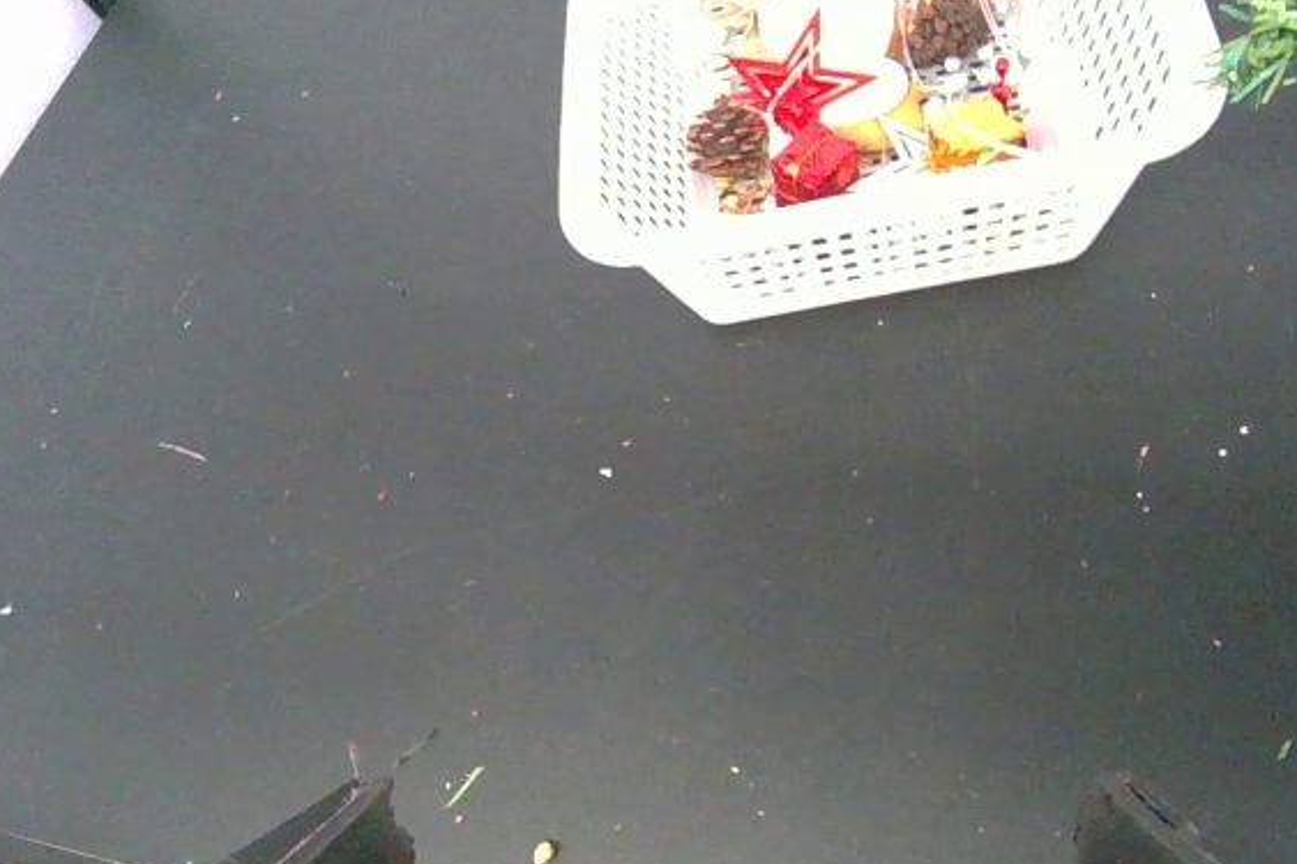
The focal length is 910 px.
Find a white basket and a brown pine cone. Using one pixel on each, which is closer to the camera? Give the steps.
White basket: pixel (867, 256), depth ≈ 39.7 cm
Brown pine cone: pixel (729, 134), depth ≈ 48.1 cm
Comparison: 39.7 < 48.1
Answer: white basket
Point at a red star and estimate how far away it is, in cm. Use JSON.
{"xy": [798, 84], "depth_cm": 49.1}
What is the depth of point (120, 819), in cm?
43.4
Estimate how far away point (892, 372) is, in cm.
43.2
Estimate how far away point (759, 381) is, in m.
0.449
